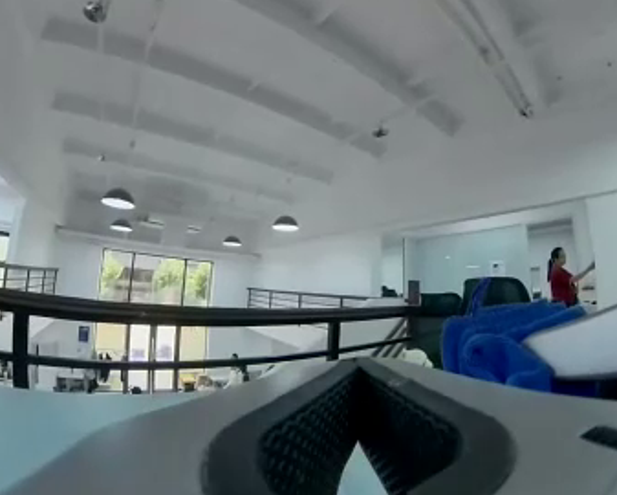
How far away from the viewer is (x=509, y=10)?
1.72m

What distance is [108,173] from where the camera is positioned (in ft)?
16.64

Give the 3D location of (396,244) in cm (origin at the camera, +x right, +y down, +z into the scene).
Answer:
(197.4, -4.6, 603.4)

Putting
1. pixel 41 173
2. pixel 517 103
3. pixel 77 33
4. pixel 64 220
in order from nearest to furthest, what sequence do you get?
pixel 77 33
pixel 517 103
pixel 41 173
pixel 64 220

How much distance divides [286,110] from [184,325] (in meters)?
3.75

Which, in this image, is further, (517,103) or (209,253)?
(209,253)

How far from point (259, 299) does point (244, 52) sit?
5602 mm

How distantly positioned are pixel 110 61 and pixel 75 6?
93.7 centimetres

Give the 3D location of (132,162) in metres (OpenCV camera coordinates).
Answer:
(-3.565, -1.690, 4.756)

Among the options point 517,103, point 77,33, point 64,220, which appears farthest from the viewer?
point 64,220

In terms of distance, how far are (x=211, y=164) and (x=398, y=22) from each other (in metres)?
4.31

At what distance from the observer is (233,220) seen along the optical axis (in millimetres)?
7132

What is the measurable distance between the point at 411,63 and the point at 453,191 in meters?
2.10

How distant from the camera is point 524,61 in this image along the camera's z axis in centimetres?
219.0

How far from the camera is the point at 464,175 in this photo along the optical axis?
392.8 cm

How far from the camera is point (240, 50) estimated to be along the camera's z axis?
2821 mm

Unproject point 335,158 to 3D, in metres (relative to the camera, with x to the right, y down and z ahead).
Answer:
(0.579, -1.824, 5.432)

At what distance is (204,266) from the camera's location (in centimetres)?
684.2

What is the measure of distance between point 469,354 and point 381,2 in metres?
3.16

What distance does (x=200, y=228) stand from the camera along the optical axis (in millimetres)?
6922

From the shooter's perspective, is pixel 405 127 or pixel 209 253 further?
pixel 209 253

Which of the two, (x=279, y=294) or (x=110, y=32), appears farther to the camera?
(x=279, y=294)

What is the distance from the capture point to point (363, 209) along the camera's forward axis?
214.25 inches
